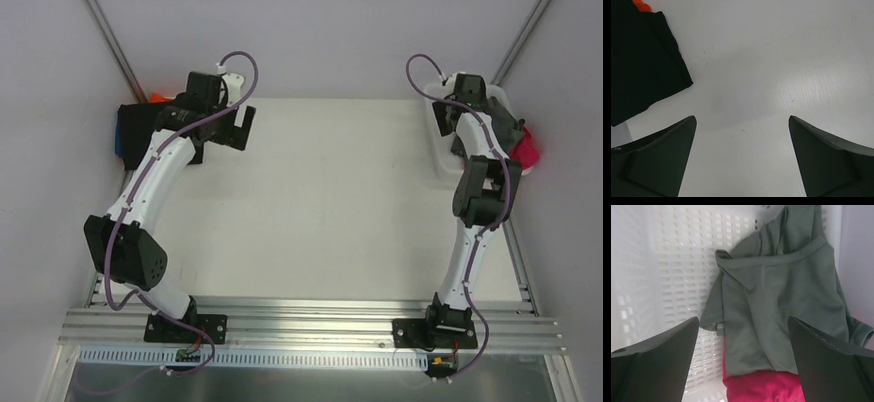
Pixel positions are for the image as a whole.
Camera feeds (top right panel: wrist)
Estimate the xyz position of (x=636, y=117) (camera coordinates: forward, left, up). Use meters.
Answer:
(0.419, 0.279, -0.043)

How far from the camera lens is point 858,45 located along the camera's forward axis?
13.36 inches

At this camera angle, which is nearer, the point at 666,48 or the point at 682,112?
the point at 666,48

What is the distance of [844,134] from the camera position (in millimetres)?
360

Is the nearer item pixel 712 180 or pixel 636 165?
pixel 636 165

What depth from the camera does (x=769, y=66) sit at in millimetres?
366

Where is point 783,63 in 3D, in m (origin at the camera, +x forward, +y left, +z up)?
(0.361, -0.089, 0.085)

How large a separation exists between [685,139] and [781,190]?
35.5 cm

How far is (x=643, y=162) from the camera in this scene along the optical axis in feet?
0.24

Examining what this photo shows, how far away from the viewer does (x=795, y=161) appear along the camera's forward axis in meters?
0.38

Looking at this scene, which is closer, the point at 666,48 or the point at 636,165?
the point at 636,165

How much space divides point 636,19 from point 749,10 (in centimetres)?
23.1

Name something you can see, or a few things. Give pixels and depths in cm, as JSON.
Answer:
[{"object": "folded black t-shirt", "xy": [643, 66], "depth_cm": 34.2}]

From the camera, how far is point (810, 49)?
35.1 centimetres

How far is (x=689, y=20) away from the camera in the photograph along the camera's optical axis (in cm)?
37.7

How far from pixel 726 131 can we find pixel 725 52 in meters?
0.19

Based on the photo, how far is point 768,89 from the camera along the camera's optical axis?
37.1cm

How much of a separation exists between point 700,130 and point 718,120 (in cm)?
5.2
